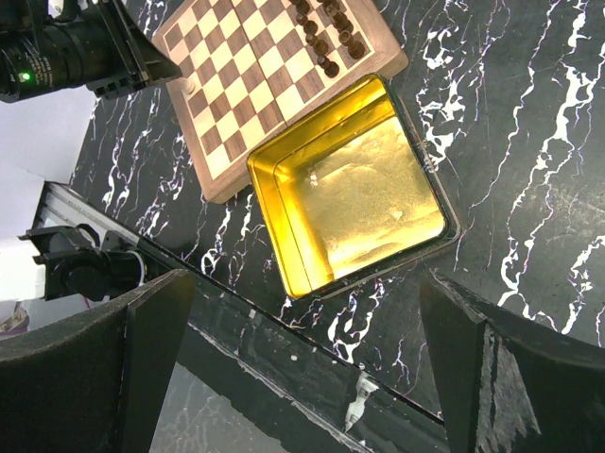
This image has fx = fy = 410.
The approach depth from the fingertips to the gold tin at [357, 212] is about 20.8 cm.
With respect to the fingers, the board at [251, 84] is located on the left.
For the fingers to line up with the gold tin, the hand should shift 4.6 cm right.
The approach-axis offset between the TCP and the board is 36.8 cm.
